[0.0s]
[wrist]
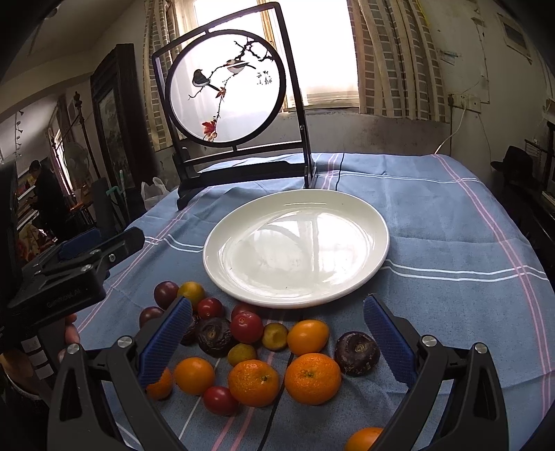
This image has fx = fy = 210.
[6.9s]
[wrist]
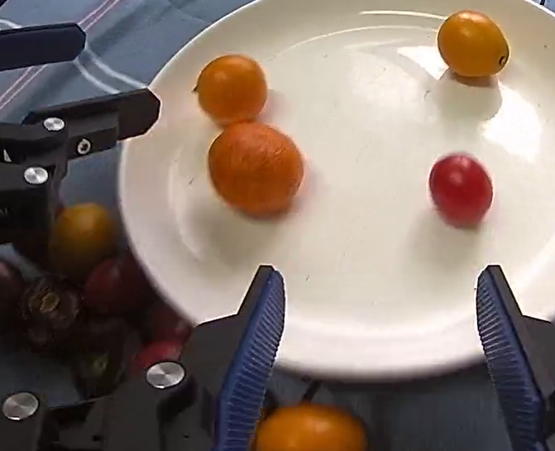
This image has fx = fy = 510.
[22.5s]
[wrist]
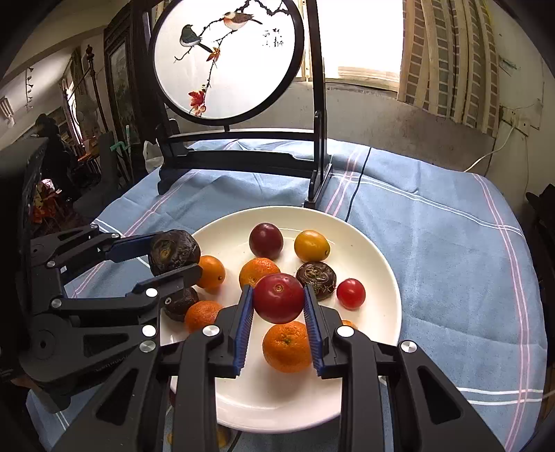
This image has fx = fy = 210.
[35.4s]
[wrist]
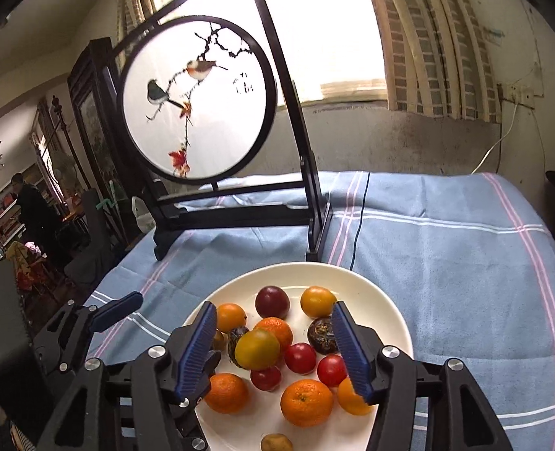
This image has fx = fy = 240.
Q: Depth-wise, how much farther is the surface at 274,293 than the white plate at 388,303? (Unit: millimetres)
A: Around 42 millimetres deeper.
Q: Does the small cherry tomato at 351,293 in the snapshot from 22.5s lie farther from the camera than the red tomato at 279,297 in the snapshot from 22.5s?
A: Yes.
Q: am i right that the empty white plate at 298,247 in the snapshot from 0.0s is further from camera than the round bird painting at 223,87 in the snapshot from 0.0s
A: No.
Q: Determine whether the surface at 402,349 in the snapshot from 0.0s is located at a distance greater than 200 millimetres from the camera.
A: No.
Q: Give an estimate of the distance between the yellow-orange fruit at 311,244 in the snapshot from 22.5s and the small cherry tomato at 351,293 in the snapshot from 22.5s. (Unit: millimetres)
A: I get 68 millimetres.
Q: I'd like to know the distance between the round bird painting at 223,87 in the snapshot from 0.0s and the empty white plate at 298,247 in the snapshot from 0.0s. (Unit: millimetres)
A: It's about 391 millimetres.
